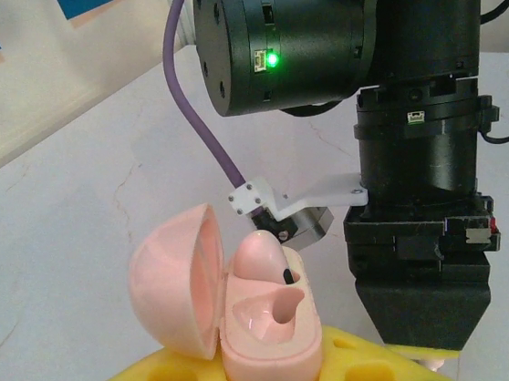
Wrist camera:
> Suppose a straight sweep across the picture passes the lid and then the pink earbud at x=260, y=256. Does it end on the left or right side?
right
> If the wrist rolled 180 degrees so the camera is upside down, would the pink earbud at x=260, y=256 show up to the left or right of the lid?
left
